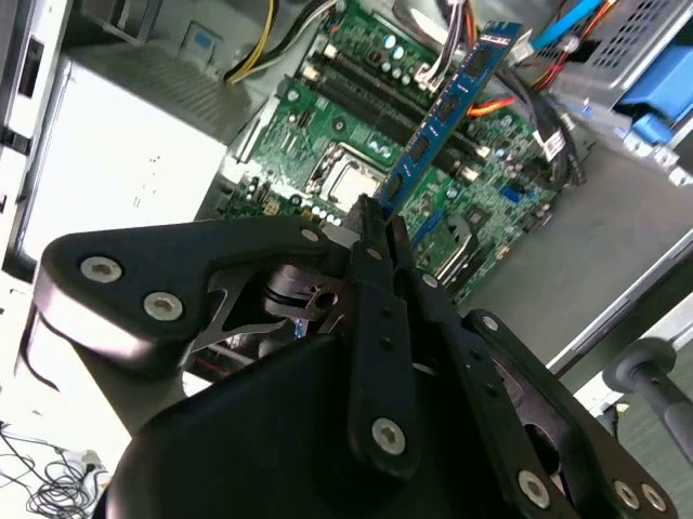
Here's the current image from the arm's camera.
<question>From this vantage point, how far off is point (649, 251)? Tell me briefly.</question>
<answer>The range from the camera to point (649, 251) is 27.7 cm.</answer>
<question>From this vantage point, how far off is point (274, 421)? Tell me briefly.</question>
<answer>The range from the camera to point (274, 421) is 6.6 cm.</answer>
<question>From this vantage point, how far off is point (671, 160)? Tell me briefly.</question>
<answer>The range from the camera to point (671, 160) is 21.8 cm.</answer>
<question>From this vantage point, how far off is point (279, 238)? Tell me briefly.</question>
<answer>The range from the camera to point (279, 238) is 10.5 cm.</answer>
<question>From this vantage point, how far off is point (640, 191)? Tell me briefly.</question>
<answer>The range from the camera to point (640, 191) is 30.2 cm.</answer>
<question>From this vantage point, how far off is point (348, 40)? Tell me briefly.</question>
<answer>The range from the camera to point (348, 40) is 31.6 cm.</answer>
